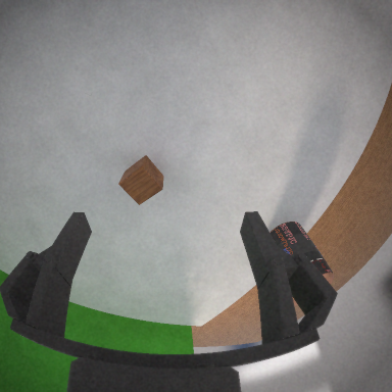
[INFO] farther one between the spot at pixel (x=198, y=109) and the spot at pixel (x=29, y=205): the spot at pixel (x=29, y=205)
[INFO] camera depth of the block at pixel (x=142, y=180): 170 millimeters
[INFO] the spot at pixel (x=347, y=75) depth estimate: 152 millimeters
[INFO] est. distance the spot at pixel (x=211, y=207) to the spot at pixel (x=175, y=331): 516 millimeters
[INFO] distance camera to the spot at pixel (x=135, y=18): 112 millimeters
